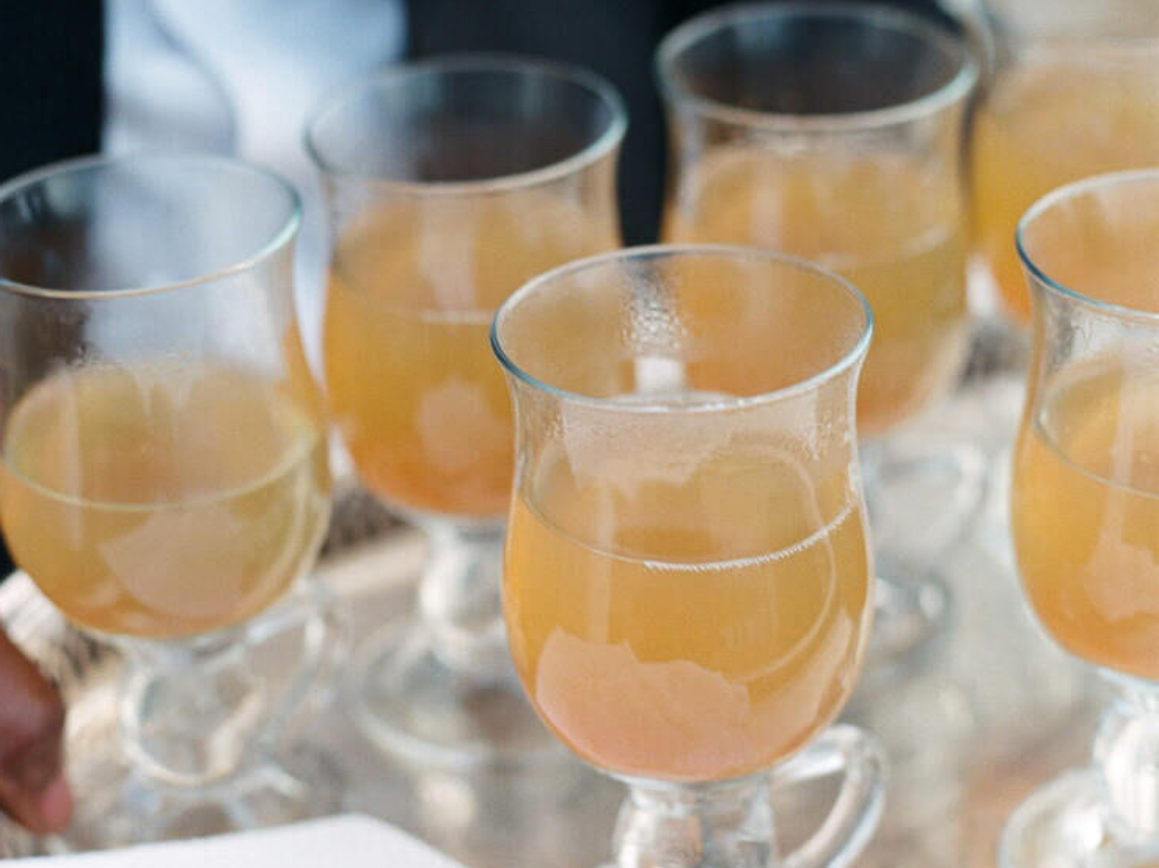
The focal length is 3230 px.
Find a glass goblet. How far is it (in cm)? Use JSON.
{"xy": [434, 368], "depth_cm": 67.1}
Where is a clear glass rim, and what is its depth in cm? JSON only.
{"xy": [694, 256], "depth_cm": 60.8}
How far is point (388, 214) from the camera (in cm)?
67.8
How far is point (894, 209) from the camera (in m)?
0.694
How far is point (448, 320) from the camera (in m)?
0.669
